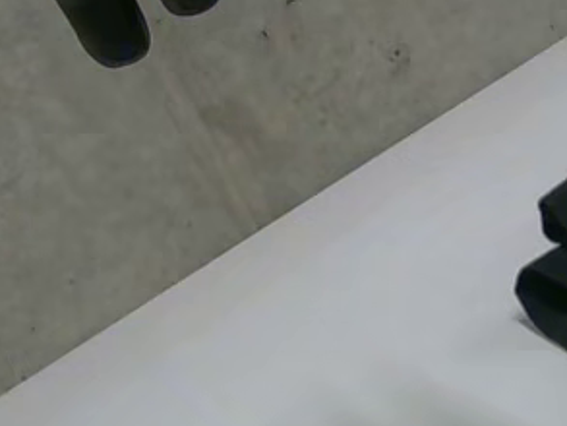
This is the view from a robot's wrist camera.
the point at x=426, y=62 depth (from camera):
76.4 centimetres.
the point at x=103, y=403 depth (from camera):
50.5 centimetres.
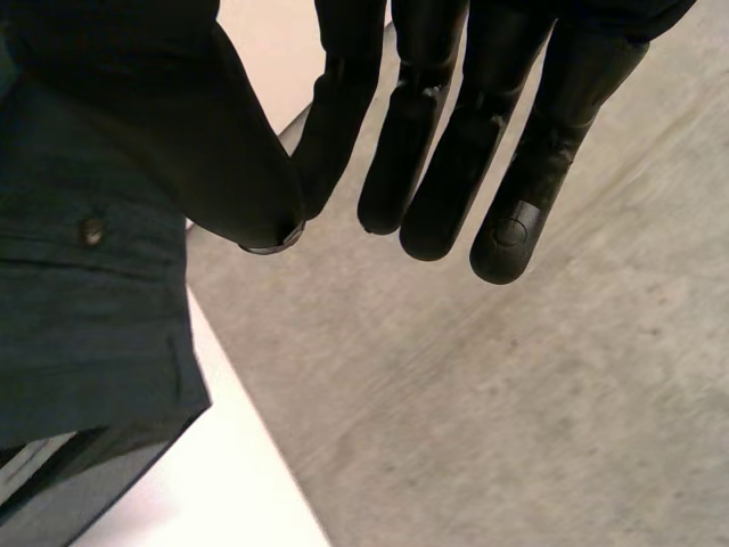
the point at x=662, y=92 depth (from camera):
68.3 centimetres.
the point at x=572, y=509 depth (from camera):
59.0 centimetres.
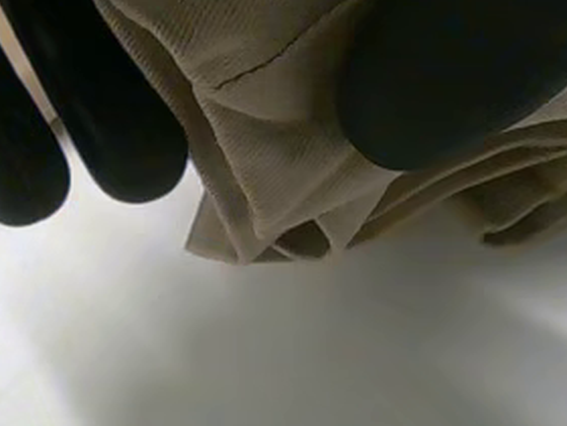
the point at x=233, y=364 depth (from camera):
19.0 centimetres.
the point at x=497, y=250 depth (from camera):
17.8 centimetres.
